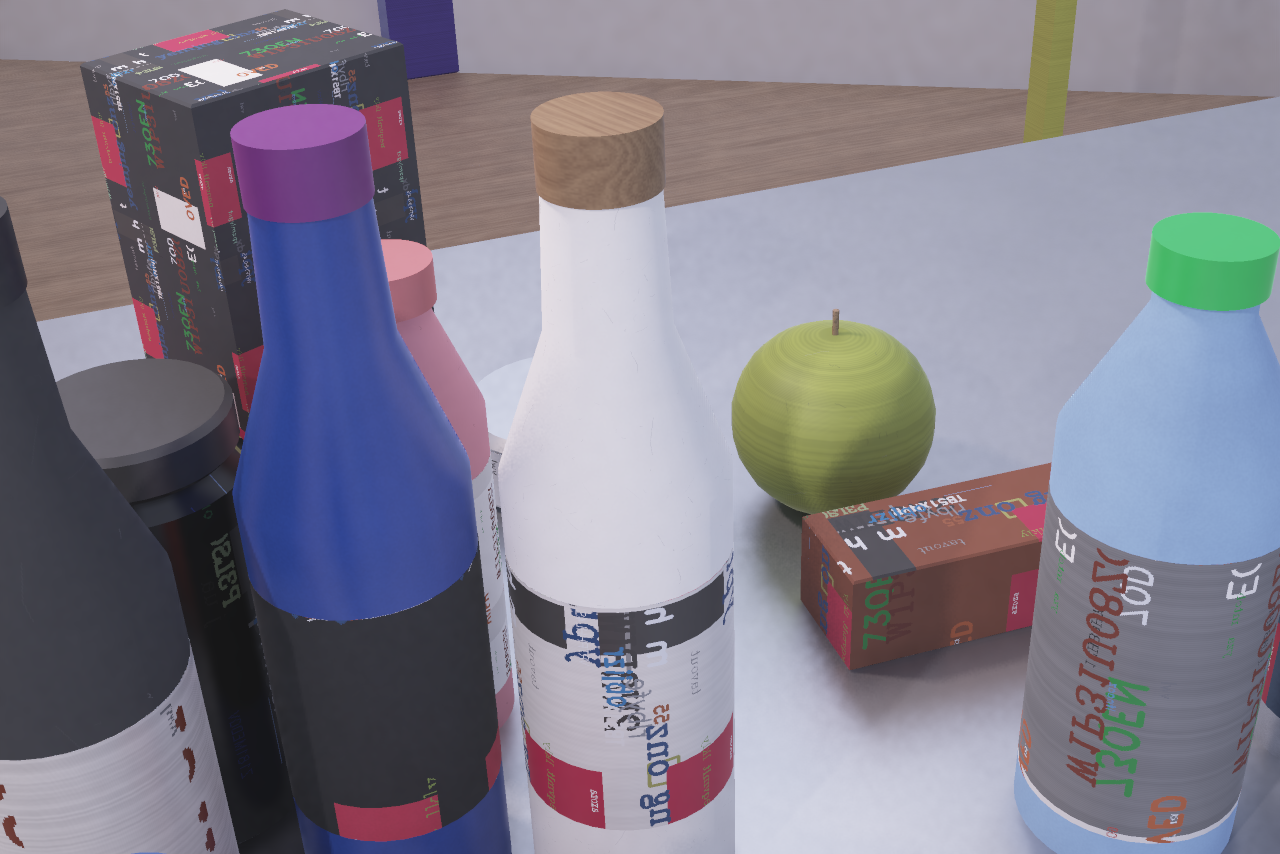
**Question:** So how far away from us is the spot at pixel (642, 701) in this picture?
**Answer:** 39.5 cm

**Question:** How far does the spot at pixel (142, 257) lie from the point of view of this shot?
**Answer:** 48.9 cm

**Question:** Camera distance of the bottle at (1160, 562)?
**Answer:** 39.3 cm

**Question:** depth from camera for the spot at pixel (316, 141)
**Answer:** 33.7 cm

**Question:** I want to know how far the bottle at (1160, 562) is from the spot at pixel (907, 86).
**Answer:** 310.6 cm

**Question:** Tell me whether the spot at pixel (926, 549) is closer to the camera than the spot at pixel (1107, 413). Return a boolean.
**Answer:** false

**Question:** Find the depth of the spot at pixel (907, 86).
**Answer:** 336.7 cm

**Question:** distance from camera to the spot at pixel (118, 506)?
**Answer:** 34.6 cm

